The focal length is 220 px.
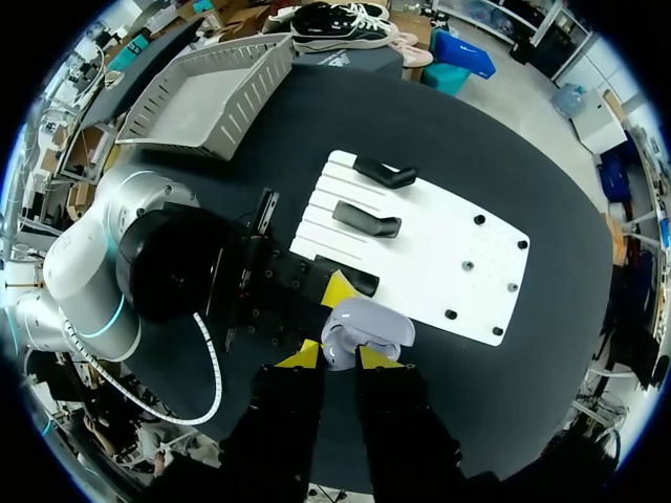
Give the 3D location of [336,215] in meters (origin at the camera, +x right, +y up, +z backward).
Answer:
(-0.004, 0.049, -0.221)

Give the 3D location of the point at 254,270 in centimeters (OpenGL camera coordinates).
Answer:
(-5.9, -0.5, -14.4)

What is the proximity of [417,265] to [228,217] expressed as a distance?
0.247 m

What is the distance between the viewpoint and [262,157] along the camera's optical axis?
10.45 inches

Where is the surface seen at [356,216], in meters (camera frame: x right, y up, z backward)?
(0.017, 0.047, -0.220)

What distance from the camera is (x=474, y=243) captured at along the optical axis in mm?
233

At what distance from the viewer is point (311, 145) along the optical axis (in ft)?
0.856

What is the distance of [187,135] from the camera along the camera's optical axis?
0.194 metres

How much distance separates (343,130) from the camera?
259mm

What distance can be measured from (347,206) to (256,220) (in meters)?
0.105

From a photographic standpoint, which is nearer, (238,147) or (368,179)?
(368,179)

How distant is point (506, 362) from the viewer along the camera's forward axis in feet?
0.750

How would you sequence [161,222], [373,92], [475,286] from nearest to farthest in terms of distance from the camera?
[161,222] < [475,286] < [373,92]

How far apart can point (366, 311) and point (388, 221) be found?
4.94 inches

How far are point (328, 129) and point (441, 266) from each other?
9.02 inches

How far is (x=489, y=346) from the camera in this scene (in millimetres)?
233

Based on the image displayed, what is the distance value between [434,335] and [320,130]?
0.304m

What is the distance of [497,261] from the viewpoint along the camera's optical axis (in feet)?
0.754

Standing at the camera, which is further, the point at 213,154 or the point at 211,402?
the point at 211,402

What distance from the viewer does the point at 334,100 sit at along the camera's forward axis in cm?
26.3

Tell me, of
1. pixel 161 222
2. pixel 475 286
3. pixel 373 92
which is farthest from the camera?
pixel 373 92

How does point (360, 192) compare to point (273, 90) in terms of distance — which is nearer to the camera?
point (360, 192)

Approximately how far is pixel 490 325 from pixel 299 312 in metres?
0.240
